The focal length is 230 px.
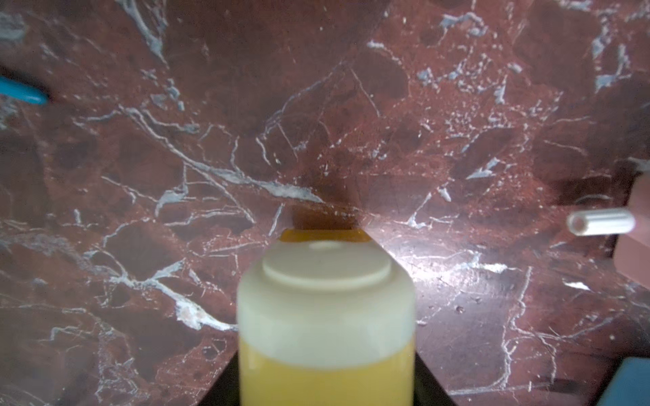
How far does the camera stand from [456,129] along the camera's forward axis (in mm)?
116

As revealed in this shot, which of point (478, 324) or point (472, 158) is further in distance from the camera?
point (478, 324)

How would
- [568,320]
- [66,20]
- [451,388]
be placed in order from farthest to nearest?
[451,388], [568,320], [66,20]

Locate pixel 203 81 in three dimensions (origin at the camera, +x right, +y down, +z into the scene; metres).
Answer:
(-0.062, -0.057, 0.116)

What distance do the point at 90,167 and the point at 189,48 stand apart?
9.1 centimetres

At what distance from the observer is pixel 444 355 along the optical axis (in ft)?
0.517

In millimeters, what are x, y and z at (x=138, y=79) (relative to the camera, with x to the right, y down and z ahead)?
(-96, -59, 118)

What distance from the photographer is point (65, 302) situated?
165 mm

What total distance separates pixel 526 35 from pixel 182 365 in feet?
0.939

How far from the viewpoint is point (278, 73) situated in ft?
0.371

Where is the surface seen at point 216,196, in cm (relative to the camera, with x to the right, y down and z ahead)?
(-6.4, -0.3, 13.4)

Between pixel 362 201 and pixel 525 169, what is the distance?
86mm

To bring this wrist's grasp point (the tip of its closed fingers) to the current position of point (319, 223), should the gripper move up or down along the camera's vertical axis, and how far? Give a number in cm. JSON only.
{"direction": "up", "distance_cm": 3.8}

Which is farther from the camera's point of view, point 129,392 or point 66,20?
point 129,392

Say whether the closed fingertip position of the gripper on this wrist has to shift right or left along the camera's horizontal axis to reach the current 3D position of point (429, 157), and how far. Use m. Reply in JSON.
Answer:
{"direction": "right", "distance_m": 0.055}

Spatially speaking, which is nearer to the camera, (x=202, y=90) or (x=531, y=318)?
(x=202, y=90)

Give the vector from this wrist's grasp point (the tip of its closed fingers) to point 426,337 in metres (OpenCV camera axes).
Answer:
(0.069, 0.036, 0.059)

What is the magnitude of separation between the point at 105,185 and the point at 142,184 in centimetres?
2.3

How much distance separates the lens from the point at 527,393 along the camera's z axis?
16.3 centimetres

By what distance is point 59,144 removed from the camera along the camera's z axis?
5.16 inches

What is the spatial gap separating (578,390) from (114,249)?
330 mm

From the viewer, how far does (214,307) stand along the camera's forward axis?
0.519ft

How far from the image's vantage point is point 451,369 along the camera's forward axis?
16.1cm

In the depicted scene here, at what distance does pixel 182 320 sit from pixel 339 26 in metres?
0.199

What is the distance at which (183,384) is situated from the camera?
183 mm

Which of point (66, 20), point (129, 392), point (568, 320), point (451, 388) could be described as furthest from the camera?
point (129, 392)

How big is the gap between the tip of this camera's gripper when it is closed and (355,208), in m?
0.061
